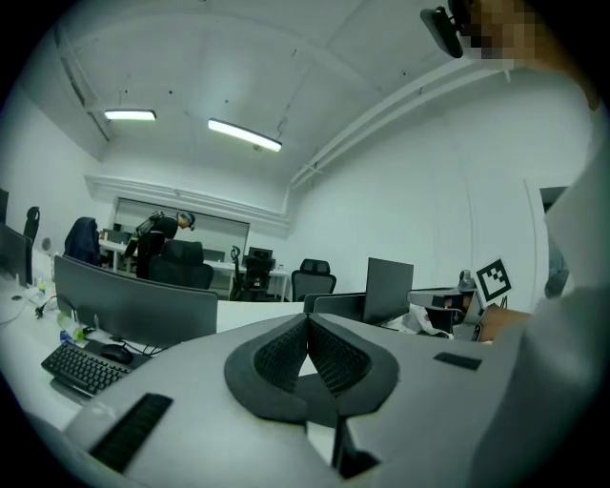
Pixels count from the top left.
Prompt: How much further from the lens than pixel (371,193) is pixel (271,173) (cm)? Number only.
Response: 162

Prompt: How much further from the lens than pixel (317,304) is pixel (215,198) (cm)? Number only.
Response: 189

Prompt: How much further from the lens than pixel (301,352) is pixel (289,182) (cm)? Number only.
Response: 318

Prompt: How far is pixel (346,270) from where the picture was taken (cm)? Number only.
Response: 187

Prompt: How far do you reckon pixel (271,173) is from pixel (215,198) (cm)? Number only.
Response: 150

